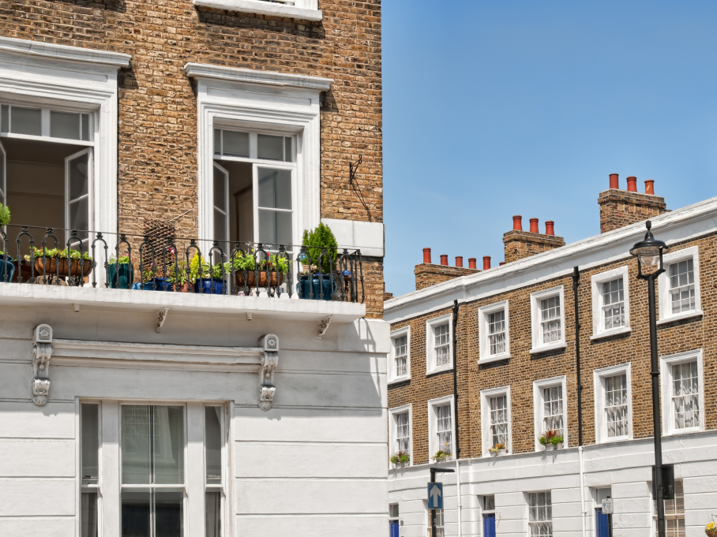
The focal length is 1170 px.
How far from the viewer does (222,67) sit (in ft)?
47.6

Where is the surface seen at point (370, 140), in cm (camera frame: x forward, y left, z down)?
(1533, -16, -167)

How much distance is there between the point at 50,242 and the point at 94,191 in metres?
1.00

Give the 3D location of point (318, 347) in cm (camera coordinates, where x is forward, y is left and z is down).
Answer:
(1437, 49, 97)

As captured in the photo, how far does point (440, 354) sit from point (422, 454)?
138 inches

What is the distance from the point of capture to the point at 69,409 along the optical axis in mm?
13106

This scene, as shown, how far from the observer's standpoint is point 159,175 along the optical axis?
1418 centimetres

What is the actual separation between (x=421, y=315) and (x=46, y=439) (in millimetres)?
29083

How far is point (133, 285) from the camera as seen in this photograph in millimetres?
13661

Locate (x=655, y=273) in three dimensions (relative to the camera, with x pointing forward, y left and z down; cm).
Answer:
(1692, -427, 7)

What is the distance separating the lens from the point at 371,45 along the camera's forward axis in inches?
614

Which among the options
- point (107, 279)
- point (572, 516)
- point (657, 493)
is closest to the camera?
point (107, 279)

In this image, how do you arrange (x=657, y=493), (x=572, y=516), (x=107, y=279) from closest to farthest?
(x=107, y=279), (x=657, y=493), (x=572, y=516)

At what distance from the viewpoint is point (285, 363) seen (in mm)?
14169

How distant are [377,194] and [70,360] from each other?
14.8 ft

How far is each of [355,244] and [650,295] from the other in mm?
4881

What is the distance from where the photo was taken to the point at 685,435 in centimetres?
3117

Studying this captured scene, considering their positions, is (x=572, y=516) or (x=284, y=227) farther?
(x=572, y=516)

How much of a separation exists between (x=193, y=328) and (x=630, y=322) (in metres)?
21.8

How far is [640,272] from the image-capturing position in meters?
17.4

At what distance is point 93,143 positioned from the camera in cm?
1408

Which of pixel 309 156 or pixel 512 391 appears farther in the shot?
pixel 512 391

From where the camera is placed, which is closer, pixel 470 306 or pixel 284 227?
pixel 284 227
